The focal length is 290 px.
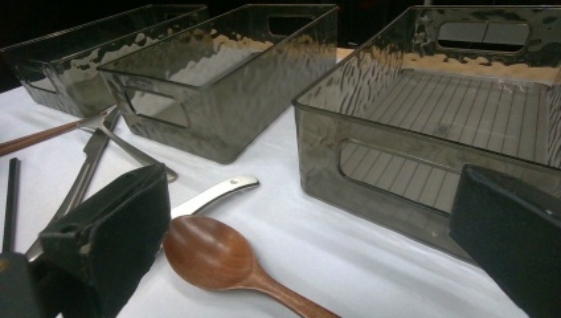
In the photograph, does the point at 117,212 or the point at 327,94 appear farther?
the point at 327,94

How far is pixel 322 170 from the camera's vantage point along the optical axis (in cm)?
19.3

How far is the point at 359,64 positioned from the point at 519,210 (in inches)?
8.01

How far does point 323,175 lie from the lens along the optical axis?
195mm

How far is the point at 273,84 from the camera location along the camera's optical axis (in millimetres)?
285

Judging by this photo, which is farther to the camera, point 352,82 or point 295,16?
point 295,16

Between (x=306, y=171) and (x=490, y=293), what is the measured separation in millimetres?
124

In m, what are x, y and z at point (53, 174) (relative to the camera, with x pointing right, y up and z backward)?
(-0.222, -0.015, -0.279)

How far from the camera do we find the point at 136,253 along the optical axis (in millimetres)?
68

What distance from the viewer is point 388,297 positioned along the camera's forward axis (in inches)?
6.14

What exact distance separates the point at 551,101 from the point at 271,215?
293 millimetres

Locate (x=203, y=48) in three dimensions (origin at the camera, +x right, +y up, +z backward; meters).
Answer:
(-0.105, 0.150, -0.391)

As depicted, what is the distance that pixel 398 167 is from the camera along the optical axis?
0.753 feet

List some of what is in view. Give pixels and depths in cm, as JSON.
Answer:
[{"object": "wooden spoon", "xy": [211, 255], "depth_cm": 17.0}]

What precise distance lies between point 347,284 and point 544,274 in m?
0.115

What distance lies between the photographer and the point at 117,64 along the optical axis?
0.977 feet

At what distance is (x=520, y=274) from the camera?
65 millimetres

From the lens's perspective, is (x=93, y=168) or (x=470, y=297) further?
(x=93, y=168)
